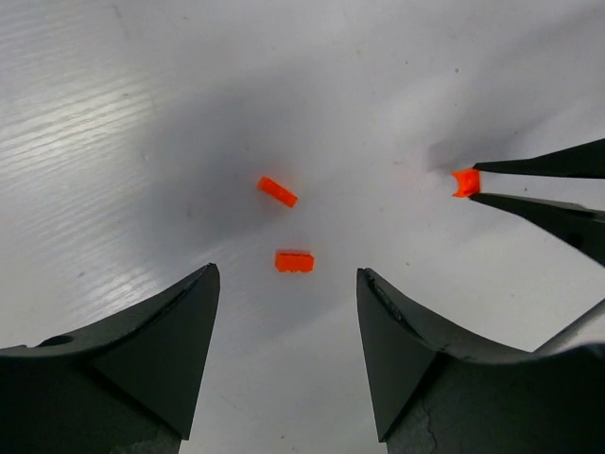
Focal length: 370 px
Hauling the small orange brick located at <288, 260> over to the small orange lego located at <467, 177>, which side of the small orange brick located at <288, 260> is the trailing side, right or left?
left
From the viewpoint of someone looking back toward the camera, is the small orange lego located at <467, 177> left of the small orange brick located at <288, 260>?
yes
